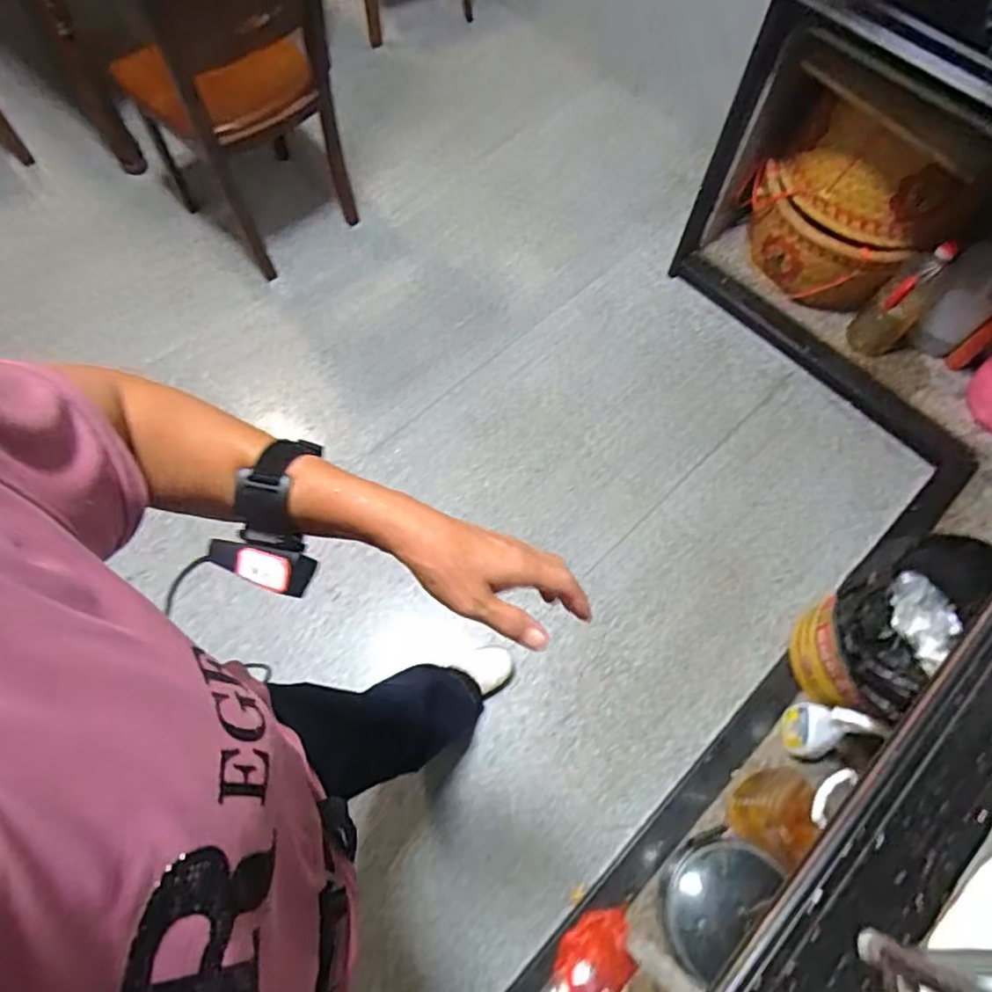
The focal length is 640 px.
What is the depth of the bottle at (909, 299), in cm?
156.5
